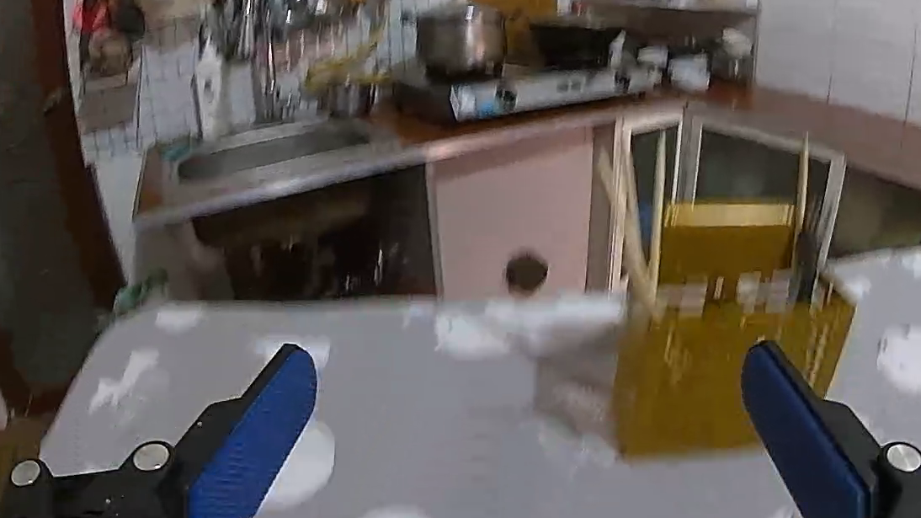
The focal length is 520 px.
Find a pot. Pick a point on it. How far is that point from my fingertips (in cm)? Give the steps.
Where the fingertips would meet: pixel (524, 338), depth ≈ 13.1 cm
Pot: pixel (462, 37), depth ≈ 125.7 cm
Ahead = object depth - fingertip depth = 125.7 - 13.1 = 112.6 cm
Right of the fingertips ≈ -15.7 cm
Down from the fingertips ≈ -45.0 cm
Total distance = √(ahead² + right² + down²) = √(112.6² + (-15.7)² + (-45.0)²) = 122.3 cm
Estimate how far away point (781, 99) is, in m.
1.643
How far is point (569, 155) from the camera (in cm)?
141.4
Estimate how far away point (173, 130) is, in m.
1.184
